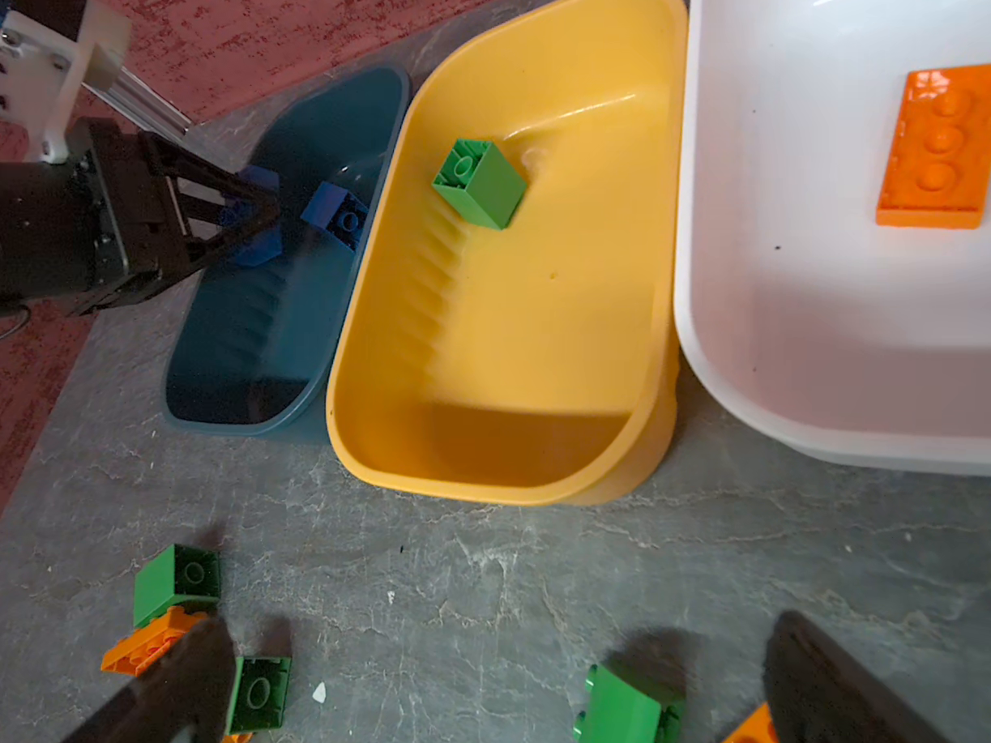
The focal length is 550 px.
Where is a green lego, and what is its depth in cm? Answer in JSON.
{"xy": [481, 185], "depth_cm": 30.8}
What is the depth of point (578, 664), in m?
0.223
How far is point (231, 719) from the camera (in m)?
0.265
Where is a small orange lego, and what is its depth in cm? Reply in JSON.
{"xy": [951, 104], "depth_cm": 21.3}
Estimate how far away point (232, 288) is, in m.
0.400
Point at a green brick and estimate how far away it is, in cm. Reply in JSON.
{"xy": [627, 726], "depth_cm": 18.0}
